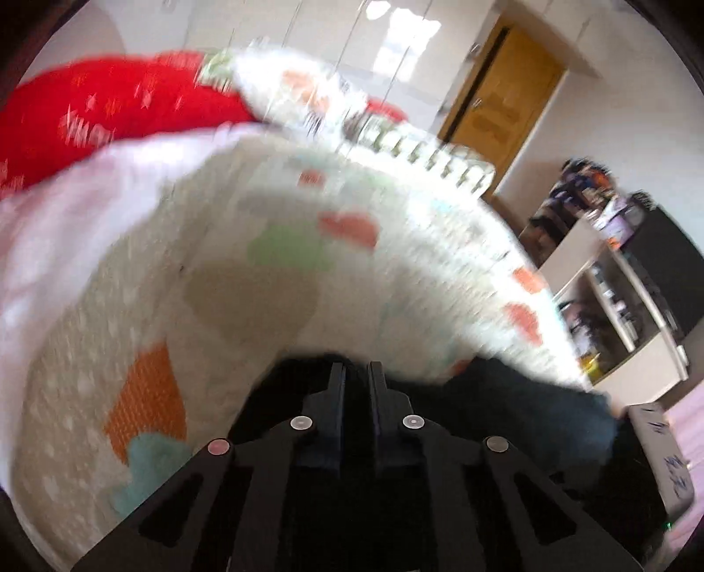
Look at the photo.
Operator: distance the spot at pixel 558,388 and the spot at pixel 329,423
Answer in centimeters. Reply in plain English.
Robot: Straight line: 38.3 centimeters.
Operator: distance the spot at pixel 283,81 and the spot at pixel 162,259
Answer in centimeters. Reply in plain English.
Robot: Straight line: 55.1 centimeters.
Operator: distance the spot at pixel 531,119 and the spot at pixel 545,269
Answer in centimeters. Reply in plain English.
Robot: Straight line: 190.1 centimeters.
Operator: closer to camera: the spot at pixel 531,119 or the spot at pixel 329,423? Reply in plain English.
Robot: It looks like the spot at pixel 329,423 is nearer.
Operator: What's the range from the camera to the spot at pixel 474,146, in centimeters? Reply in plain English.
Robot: Estimated at 244.0 centimeters.
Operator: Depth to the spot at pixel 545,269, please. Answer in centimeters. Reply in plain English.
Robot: The camera is 165.0 centimeters from the spot at pixel 545,269.
